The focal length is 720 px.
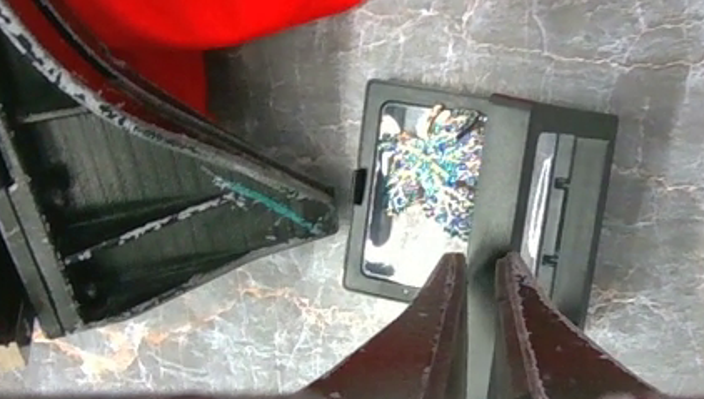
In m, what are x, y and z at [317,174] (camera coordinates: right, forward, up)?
(-0.010, 0.254, 0.009)

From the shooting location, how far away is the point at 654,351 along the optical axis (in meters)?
0.21

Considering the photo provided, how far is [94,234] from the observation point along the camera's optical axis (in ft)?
0.69

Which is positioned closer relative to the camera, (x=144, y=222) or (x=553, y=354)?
(x=553, y=354)

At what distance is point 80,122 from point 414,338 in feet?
0.43

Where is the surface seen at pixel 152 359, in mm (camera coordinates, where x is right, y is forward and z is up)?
(-73, 292, -60)

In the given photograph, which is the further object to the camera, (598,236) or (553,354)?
(598,236)

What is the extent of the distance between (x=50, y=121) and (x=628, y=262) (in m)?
0.16

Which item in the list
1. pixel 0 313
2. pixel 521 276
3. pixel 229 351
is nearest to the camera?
pixel 521 276

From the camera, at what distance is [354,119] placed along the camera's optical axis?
246 mm

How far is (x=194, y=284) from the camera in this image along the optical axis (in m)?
0.23

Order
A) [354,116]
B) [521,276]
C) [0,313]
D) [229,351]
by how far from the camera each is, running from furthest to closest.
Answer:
[229,351], [354,116], [0,313], [521,276]

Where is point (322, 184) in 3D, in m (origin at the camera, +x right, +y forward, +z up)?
(-0.009, 0.249, 0.005)

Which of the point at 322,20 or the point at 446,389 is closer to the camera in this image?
the point at 446,389

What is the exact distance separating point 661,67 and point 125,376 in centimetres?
22.8

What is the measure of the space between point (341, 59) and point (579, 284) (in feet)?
0.35

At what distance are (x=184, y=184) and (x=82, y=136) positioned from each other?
2.9 cm

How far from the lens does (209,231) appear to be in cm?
22.7

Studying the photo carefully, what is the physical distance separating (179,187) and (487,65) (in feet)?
0.32

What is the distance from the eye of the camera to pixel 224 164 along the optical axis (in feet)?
0.71

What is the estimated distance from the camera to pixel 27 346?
0.20 meters

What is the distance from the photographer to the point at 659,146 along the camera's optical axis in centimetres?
20.3

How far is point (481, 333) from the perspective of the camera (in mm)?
155
